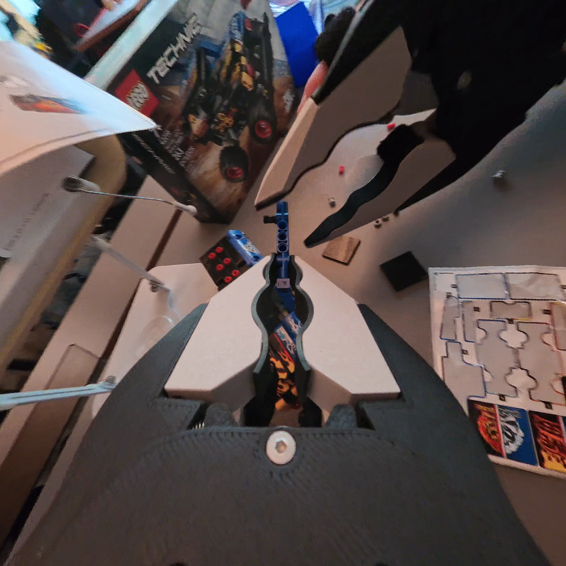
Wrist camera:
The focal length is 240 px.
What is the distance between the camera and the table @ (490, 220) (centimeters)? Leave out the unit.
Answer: 22.0
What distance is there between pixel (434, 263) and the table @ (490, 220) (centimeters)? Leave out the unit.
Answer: 6.3
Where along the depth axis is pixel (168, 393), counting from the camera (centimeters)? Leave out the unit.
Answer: 6.4
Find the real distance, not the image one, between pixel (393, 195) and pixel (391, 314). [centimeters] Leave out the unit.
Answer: 11.7
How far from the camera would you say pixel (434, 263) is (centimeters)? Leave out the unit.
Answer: 22.4
